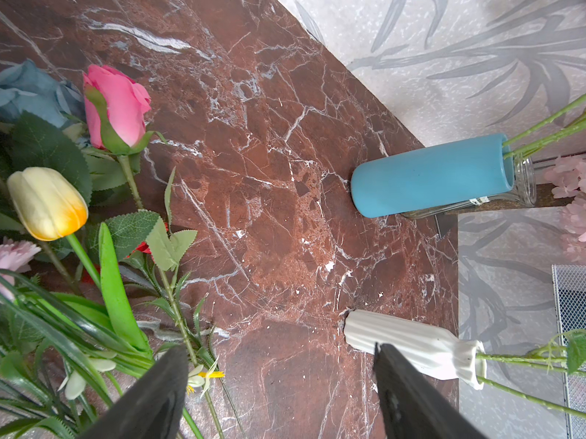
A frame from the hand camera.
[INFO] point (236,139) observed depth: 0.32 meters
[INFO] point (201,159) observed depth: 0.29 meters
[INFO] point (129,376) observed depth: 0.22 meters
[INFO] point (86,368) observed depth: 0.14 meters
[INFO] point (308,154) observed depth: 0.41 meters
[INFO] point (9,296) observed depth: 0.13 meters
